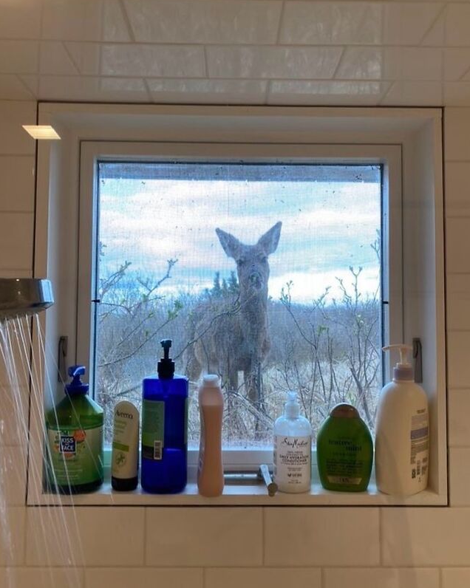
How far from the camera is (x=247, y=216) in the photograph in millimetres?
1073

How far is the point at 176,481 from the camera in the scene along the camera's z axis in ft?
2.99

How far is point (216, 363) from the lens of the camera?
3.42 feet

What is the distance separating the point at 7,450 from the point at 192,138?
27.8 inches

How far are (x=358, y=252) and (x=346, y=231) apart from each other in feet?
0.17

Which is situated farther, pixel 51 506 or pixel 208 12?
pixel 51 506

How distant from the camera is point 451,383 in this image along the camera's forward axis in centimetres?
93

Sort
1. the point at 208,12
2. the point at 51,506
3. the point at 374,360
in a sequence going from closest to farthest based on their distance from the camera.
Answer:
the point at 208,12
the point at 51,506
the point at 374,360

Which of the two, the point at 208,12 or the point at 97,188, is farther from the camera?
the point at 97,188

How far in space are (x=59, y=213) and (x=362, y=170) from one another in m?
0.65

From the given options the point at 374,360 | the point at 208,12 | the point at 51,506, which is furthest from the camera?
the point at 374,360

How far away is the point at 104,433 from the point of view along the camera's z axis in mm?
1030

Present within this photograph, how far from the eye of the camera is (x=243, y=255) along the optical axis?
106 centimetres

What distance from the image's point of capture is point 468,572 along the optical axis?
35.7 inches

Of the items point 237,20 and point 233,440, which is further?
point 233,440

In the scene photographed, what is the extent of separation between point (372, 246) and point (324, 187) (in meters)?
0.16

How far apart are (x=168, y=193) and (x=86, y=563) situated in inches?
29.1

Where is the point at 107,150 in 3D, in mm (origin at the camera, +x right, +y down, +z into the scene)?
(-268, -301, 1048)

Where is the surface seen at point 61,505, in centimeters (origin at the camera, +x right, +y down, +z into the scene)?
(-31, 38, 89)

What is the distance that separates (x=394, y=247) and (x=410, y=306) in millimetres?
129

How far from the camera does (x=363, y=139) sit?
1.06 meters

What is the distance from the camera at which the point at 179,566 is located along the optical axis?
0.89 m

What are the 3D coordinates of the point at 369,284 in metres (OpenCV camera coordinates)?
(0.29, -0.02, 1.07)
